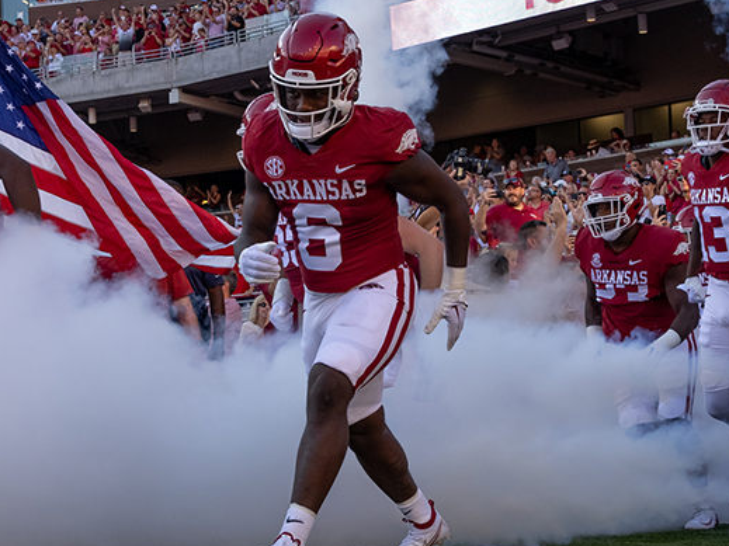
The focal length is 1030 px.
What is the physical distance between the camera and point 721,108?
5133 mm

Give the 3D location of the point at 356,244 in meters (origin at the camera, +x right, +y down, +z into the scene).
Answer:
(-0.03, -0.10, 3.53)

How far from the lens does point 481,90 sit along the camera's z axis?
19.7 m

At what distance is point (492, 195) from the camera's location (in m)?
8.44

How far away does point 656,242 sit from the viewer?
543cm

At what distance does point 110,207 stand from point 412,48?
11.3 meters

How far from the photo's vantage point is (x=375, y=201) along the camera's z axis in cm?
352

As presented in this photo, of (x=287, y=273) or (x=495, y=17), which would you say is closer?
(x=287, y=273)

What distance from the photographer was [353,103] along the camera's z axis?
3.46m

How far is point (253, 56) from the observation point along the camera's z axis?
18833 mm

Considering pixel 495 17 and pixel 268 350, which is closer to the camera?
pixel 268 350

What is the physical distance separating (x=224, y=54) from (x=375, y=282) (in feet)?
54.7

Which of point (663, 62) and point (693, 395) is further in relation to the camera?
point (663, 62)

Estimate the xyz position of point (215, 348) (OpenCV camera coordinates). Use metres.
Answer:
(-0.92, 0.47, 6.32)

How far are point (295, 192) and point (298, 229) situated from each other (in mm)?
171

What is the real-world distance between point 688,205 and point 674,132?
32.7 feet

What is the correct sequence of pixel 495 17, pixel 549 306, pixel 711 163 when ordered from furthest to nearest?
1. pixel 495 17
2. pixel 549 306
3. pixel 711 163

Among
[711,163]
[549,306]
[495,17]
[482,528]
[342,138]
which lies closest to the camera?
[342,138]

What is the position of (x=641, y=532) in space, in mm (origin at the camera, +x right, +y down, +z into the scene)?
(1263, 1186, 4682)

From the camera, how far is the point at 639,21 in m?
15.2

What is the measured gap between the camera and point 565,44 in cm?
1609

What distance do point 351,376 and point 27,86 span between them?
11.1 ft

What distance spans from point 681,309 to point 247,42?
585 inches
